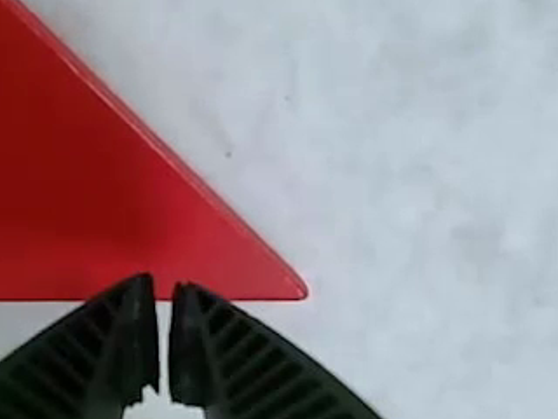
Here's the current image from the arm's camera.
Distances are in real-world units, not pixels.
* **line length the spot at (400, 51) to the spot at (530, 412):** 7.5 centimeters
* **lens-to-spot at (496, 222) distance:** 14.7 centimeters
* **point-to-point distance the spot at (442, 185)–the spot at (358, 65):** 2.7 centimeters
